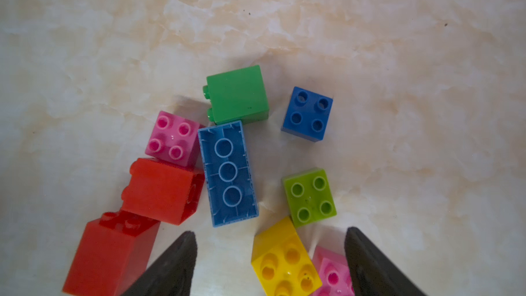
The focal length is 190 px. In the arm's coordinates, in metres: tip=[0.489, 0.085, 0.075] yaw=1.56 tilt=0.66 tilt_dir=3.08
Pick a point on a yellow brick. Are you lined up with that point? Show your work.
Yellow brick: at (286, 272)
Spot straight below the gripper: (268, 213)
Error right in the picture ~ 0.010 m
Error up in the picture ~ -0.025 m
Picture right, in the arm's axes = (cos(yaw), sin(yaw)) = (cos(1.56), sin(1.56)) = (0.011, 1.000)
Picture up, in the arm's axes = (-sin(yaw), cos(yaw)) = (-1.000, 0.011)
Move = error right * picture right + error up * picture up = 0.010 * (0.011, 1.000) + (-0.025) * (-1.000, 0.011) = (0.025, 0.010) m
Target = tip + move = (0.489, 0.085) + (0.025, 0.010) = (0.514, 0.095) m
Length of the move = sqrt(0.025**2 + 0.010**2) = 0.027 m
Lined up (within 0.02 m)? 0.027 >= 0.02, so no
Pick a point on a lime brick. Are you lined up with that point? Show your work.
Lime brick: at (307, 186)
Spot straight below the gripper: (268, 213)
Error right in the picture ~ 0.028 m
Error up in the picture ~ 0.021 m
Picture right, in the arm's axes = (cos(yaw), sin(yaw)) = (cos(1.56), sin(1.56)) = (0.011, 1.000)
Picture up, in the arm's axes = (-sin(yaw), cos(yaw)) = (-1.000, 0.011)
Move = error right * picture right + error up * picture up = 0.028 * (0.011, 1.000) + 0.021 * (-1.000, 0.011) = (-0.021, 0.028) m
Target = tip + move = (0.489, 0.085) + (-0.021, 0.028) = (0.468, 0.113) m
Length of the move = sqrt((-0.021)**2 + 0.028**2) = 0.035 m
Lined up (within 0.02 m)? 0.035 >= 0.02, so no
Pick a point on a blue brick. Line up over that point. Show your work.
Blue brick: at (234, 206)
Spot straight below the gripper: (268, 213)
Error right in the picture ~ -0.024 m
Error up in the picture ~ 0.009 m
Picture right, in the arm's axes = (cos(yaw), sin(yaw)) = (cos(1.56), sin(1.56)) = (0.011, 1.000)
Picture up, in the arm's axes = (-sin(yaw), cos(yaw)) = (-1.000, 0.011)
Move = error right * picture right + error up * picture up = -0.024 * (0.011, 1.000) + 0.009 * (-1.000, 0.011) = (-0.009, -0.024) m
Target = tip + move = (0.489, 0.085) + (-0.009, -0.024) = (0.480, 0.061) m
Length of the move = sqrt((-0.009)**2 + (-0.024)**2) = 0.026 m
Lined up already (within 0.02 m)? 0.026 >= 0.02, so no
